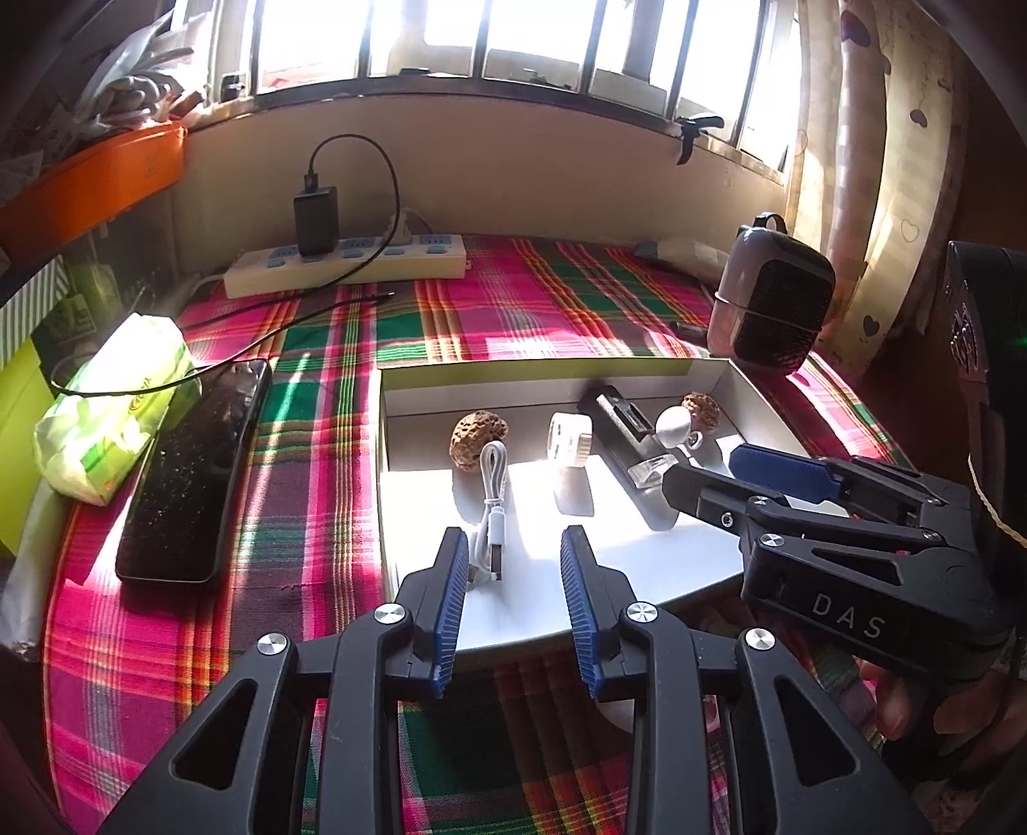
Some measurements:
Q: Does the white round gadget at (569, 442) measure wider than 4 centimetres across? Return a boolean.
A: false
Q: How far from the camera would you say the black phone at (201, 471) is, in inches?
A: about 6.4 inches
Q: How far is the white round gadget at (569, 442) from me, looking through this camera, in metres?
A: about 0.194 metres
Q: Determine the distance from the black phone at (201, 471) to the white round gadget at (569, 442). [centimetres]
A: about 19.7 centimetres
